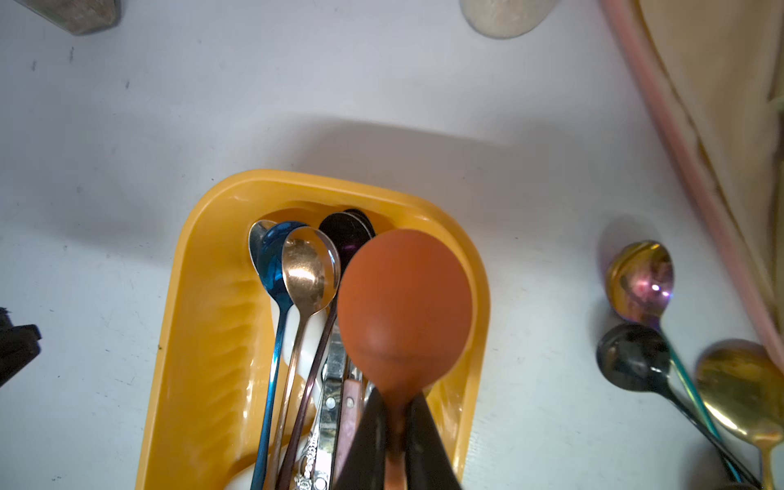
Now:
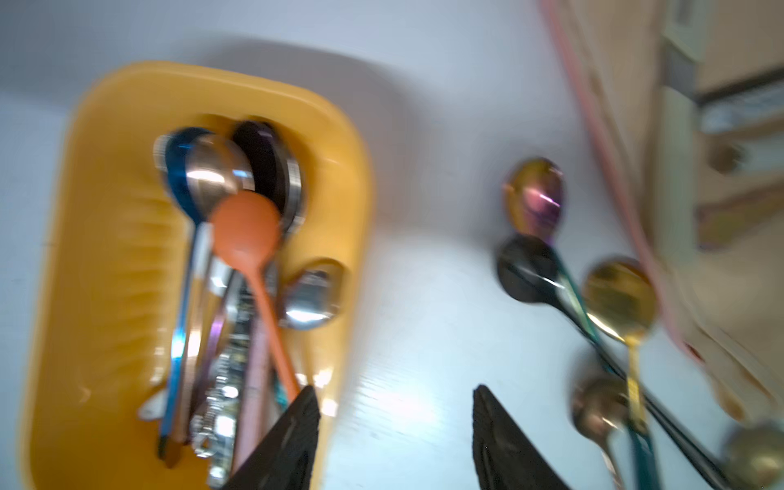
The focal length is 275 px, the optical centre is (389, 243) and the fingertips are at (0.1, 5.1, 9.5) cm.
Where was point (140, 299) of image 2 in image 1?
[226, 380]
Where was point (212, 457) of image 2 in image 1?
out of view
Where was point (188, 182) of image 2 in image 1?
[282, 274]
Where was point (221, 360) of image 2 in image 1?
[308, 446]
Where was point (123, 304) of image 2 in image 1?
[213, 388]
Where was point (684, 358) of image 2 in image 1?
out of view
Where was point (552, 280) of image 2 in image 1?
[662, 370]
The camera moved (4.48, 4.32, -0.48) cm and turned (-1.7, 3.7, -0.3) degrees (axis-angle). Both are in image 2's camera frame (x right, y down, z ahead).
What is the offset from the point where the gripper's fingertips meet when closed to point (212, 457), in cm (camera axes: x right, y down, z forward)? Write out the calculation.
Same point in image 1: out of view, so can't triangulate
Depth by eye ≈ 17.5 cm
Right of the camera ≈ -11.3 cm
Down from the camera ≈ 12.7 cm
From the fingertips = (right, down, depth) - fingertips = (-11.3, 12.7, 17.5) - (0.1, 5.1, 9.5) = (-11.4, 7.6, 8.0) cm
Is that point where the fingertips would close? no
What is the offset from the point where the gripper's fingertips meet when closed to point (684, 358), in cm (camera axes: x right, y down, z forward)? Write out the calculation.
Same point in image 1: out of view, so can't triangulate
Depth by eye ≈ 18.4 cm
Right of the camera ≈ 19.8 cm
Down from the camera ≈ 7.2 cm
From the fingertips = (right, down, depth) - fingertips = (19.8, 7.2, 18.4) - (0.1, 5.1, 9.5) = (19.7, 2.1, 8.9) cm
Is that point where the fingertips would close? no
